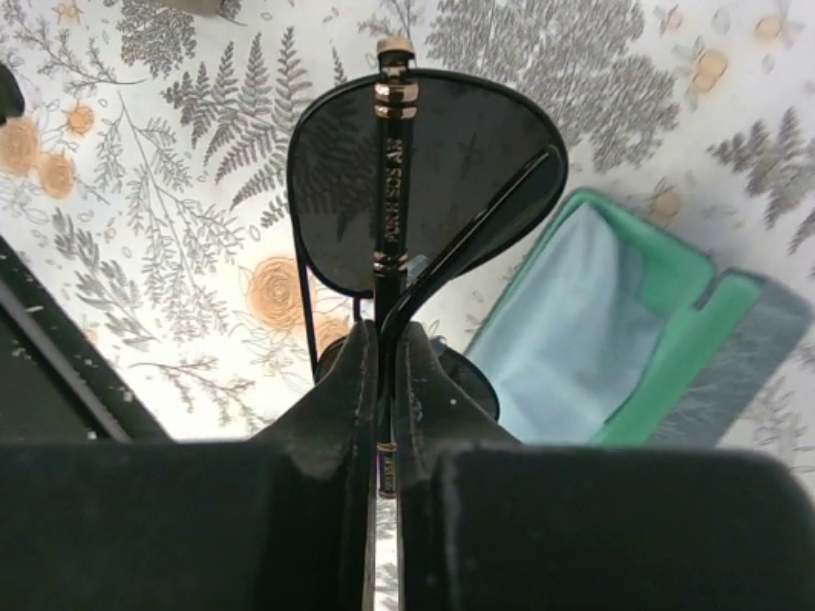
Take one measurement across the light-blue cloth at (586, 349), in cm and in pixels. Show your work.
True size ≈ 6.4 cm
Endpoints: (513, 286), (633, 391)
Size in the image = √((633 − 513)² + (391 − 286)²) = 159 px
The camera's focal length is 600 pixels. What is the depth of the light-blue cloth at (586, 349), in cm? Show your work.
Depth = focal length × true size / size in the image = 600 × 6.4 / 159 = 24.2 cm
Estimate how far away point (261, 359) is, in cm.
32.6
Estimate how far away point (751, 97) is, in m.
0.243
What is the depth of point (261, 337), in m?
0.326
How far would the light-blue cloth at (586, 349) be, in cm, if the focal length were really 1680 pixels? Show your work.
Depth = focal length × true size / size in the image = 1680 × 6.4 / 159 = 67.6 cm
